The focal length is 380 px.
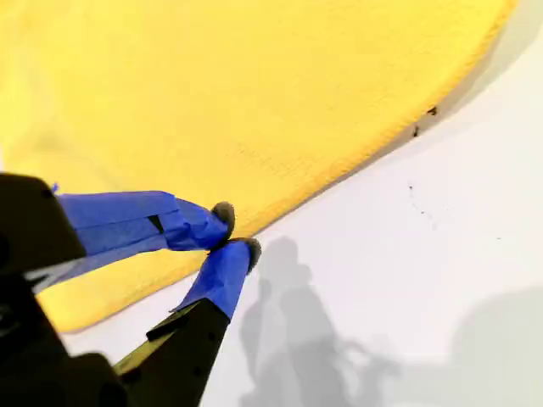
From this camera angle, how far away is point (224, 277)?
11.6 cm

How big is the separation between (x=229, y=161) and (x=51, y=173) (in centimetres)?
15.1

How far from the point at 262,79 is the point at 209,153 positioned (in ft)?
0.151

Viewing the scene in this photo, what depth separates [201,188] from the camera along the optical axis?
199mm

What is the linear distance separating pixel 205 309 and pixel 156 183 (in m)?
0.132

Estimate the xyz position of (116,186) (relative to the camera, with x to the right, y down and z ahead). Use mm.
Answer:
(-95, -10, 231)

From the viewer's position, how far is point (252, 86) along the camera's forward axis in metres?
0.186

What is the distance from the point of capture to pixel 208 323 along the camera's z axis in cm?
9.6

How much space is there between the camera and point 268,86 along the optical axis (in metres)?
0.182

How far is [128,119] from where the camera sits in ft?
0.751

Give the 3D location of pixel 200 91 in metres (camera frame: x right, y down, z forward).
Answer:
(-0.039, -0.059, 0.202)

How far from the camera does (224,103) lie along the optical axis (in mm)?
194

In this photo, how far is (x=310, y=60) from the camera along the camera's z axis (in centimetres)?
17.3
